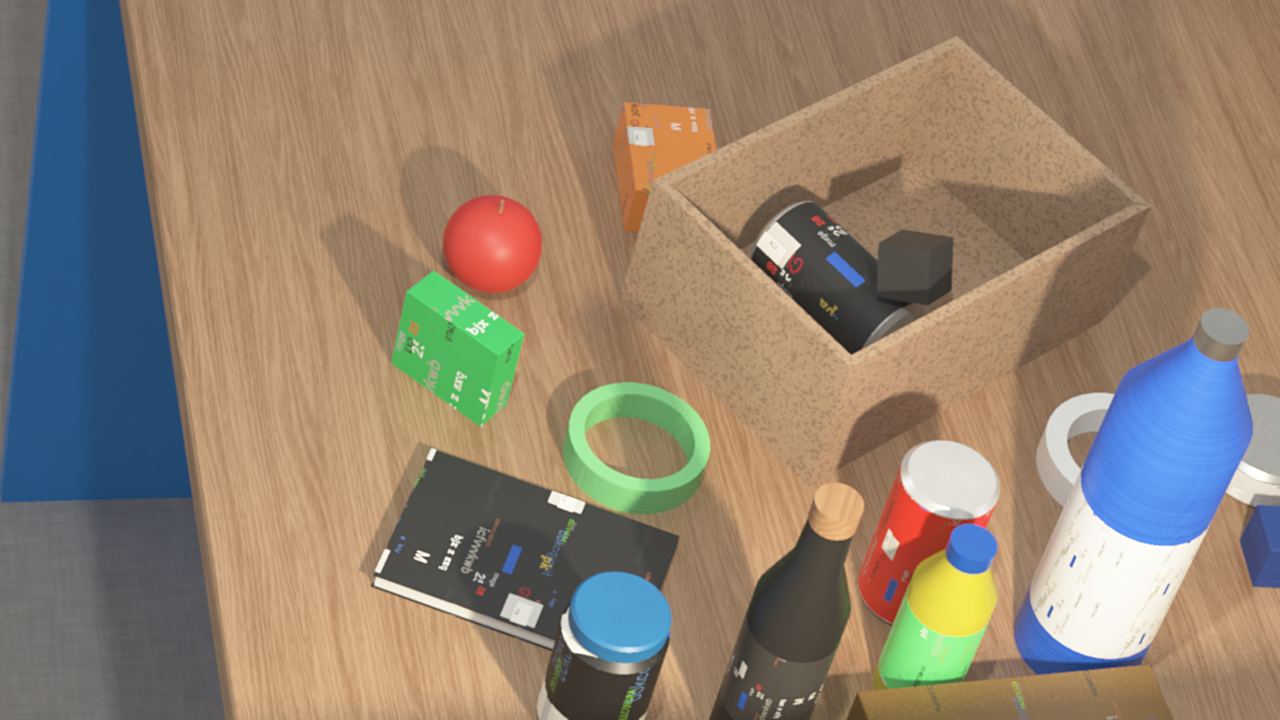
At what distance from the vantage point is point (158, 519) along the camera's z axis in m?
3.426

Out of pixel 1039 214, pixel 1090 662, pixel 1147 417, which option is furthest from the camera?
pixel 1039 214

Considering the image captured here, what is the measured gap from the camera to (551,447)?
2330 millimetres

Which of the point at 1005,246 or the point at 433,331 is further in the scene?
the point at 1005,246

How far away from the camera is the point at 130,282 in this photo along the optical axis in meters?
3.204

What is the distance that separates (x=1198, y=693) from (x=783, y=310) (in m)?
0.375

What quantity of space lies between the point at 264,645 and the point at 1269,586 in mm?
697

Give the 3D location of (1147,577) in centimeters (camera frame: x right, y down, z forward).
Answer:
(32.1, 13.7, 218.7)

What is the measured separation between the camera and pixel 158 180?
7.964 ft

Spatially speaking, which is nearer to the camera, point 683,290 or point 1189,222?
point 683,290

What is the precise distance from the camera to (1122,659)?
7.390ft

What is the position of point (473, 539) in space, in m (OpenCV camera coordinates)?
(-0.108, 0.117, 2.246)

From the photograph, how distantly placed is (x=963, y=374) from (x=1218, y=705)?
0.293 m

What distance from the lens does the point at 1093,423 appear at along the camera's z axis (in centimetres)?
243.5

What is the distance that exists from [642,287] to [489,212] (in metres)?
0.121

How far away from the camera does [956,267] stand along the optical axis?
2524mm

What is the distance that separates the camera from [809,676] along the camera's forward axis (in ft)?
6.920

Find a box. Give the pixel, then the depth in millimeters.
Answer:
(457, 348), 2300 millimeters

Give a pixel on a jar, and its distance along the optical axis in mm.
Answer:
(607, 651), 2083 mm
